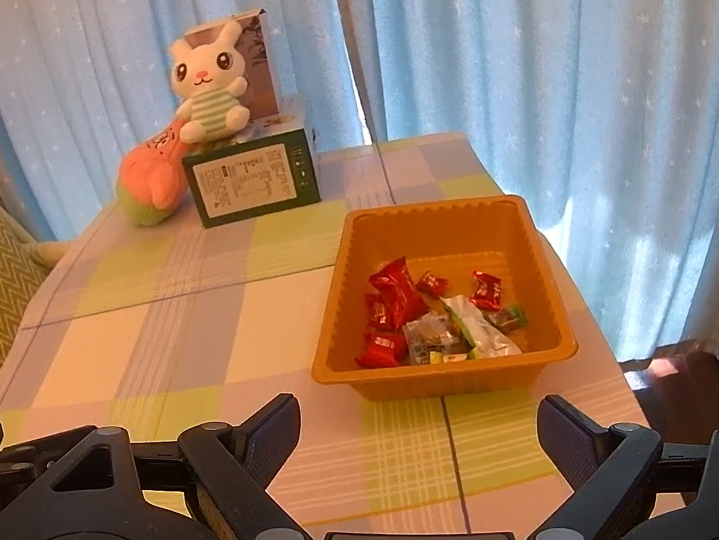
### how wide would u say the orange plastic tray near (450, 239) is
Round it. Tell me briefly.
I'd put it at 22 centimetres.

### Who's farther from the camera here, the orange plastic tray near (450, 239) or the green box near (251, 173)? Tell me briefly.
That's the green box.

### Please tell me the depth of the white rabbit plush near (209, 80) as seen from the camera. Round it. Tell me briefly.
Its depth is about 64 centimetres.

